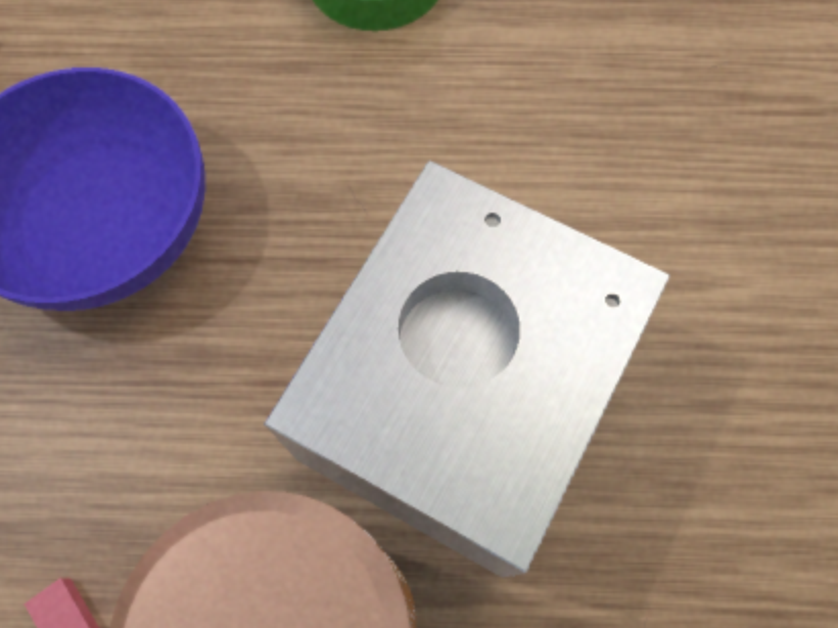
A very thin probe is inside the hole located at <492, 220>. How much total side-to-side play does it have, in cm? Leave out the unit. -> 0.5
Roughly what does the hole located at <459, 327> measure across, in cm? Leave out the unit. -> 3.6
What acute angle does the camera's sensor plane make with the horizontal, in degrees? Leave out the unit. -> 20
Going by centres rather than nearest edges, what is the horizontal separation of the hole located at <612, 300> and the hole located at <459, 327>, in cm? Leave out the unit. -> 4.6
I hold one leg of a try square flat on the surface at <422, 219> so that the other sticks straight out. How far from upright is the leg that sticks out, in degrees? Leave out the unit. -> 0
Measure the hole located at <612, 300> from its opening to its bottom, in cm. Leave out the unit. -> 0.4
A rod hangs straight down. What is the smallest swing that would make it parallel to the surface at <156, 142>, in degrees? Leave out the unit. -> 47
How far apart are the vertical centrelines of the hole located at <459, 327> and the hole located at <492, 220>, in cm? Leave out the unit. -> 3.6
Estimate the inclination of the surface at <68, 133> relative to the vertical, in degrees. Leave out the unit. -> 47
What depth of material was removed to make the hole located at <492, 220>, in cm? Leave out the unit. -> 0.3
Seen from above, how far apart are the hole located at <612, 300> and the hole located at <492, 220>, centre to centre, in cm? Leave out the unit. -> 4.3
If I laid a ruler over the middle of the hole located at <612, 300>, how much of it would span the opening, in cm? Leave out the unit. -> 0.5
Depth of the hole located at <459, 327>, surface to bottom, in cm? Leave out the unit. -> 1.4
